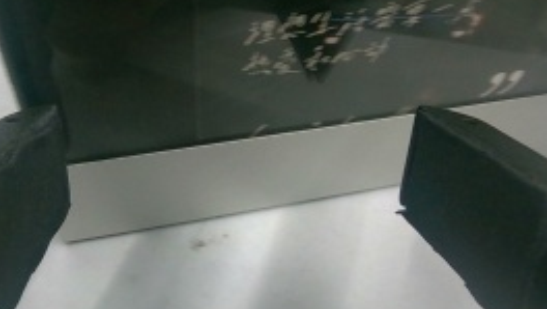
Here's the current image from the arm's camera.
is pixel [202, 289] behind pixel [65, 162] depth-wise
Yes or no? yes
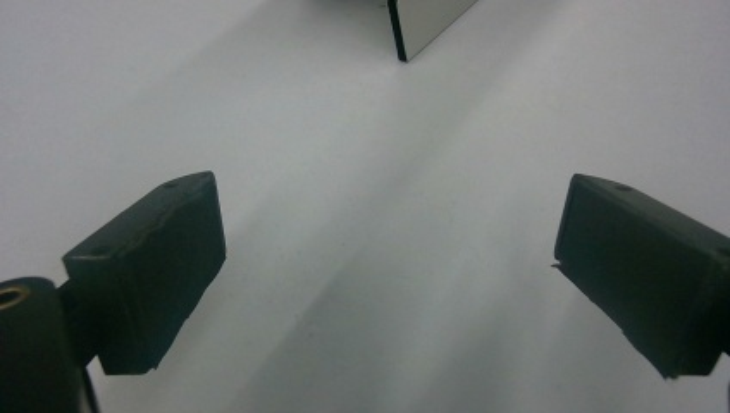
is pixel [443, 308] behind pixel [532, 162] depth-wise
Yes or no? no
